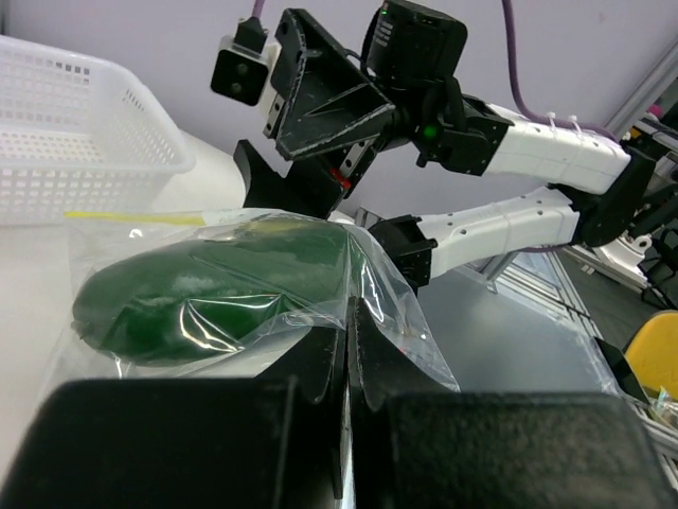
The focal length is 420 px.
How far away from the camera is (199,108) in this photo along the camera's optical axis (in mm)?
760

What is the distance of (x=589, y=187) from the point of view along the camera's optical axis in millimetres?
465

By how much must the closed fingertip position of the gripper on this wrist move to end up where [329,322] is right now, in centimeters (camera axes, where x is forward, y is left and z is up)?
(-3.4, 0.5, 0.0)

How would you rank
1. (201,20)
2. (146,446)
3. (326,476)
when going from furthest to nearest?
(201,20) → (326,476) → (146,446)

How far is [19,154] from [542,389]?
25.01 inches

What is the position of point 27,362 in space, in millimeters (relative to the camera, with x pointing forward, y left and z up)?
(331, 257, -86)

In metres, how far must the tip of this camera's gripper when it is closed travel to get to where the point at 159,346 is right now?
0.075

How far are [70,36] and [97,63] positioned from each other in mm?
264

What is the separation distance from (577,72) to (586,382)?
516 millimetres

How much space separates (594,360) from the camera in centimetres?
78.6

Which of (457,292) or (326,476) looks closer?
(326,476)

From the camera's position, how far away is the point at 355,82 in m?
0.257

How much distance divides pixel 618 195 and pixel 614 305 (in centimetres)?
394.2

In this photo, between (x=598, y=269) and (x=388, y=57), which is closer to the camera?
(x=388, y=57)

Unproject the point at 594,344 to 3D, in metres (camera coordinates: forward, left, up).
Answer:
(0.833, -0.509, -0.181)

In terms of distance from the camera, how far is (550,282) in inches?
39.14

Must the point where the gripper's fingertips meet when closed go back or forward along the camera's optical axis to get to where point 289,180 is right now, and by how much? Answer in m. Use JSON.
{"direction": "forward", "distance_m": 0.184}

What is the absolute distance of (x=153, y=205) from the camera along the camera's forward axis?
0.547 metres

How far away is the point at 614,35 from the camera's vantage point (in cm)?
62.1

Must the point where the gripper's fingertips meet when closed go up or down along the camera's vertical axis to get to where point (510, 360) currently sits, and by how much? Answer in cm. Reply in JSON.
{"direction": "down", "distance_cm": 14.8}

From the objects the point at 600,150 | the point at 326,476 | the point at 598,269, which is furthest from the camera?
the point at 598,269

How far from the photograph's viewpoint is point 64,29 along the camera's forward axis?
71.8 centimetres

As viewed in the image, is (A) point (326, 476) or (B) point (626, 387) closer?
(A) point (326, 476)

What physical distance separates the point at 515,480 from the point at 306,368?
5.8 centimetres

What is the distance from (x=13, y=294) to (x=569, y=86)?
0.789m

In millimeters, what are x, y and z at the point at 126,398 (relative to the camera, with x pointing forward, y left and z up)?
(34, 18, -12)

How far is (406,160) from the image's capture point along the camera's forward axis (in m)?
0.769
